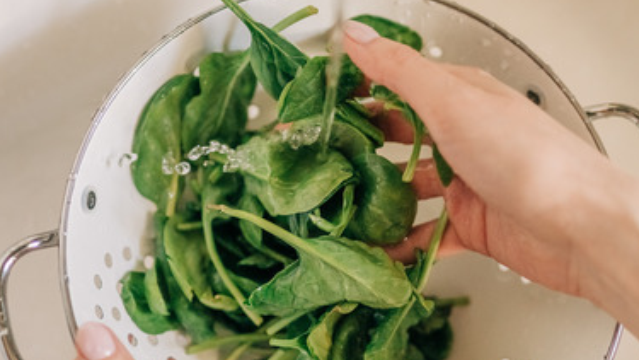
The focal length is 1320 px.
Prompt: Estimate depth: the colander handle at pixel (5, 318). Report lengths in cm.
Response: 56.0 centimetres

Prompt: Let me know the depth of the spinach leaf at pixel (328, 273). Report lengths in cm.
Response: 57.4 centimetres

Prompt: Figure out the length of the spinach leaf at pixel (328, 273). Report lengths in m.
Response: 0.093 metres

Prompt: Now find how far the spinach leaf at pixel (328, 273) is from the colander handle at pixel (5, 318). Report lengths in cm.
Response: 13.7 centimetres

